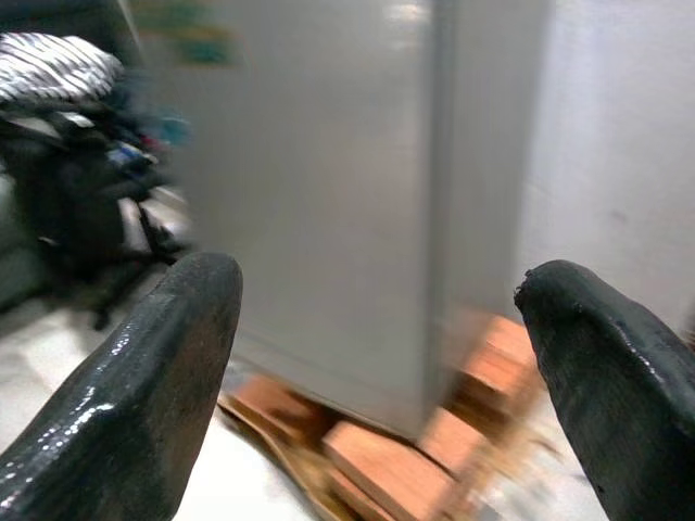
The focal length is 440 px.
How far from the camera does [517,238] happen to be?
907 mm

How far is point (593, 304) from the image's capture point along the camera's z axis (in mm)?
76

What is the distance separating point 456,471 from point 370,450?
141mm

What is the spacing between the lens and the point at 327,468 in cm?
87.2

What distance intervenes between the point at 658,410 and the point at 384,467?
723 millimetres

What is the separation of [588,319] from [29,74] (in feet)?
4.669

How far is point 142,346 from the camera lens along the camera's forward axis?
0.063 m

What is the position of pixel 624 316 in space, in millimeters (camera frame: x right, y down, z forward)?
(46, 10, 71)

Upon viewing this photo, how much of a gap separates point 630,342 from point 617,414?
0.038 ft

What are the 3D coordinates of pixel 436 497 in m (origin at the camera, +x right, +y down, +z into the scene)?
(0.135, 0.364, 0.658)

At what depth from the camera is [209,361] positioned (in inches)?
3.14

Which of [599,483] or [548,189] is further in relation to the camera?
[548,189]

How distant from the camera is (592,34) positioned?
0.661 metres

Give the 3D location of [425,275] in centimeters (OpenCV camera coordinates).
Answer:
(9.5, 2.2, 52.8)

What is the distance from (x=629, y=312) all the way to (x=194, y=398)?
7.4 centimetres

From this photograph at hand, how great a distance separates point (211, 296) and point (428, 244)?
17.76 inches

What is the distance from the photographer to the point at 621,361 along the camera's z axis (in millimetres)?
67

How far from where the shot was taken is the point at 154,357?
0.063 m

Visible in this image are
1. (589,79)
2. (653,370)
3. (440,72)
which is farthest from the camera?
(589,79)

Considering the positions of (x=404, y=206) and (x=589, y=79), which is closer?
(x=404, y=206)

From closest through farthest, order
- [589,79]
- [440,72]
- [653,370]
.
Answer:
[653,370] → [440,72] → [589,79]

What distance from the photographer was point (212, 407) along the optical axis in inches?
3.45

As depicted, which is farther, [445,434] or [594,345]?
[445,434]
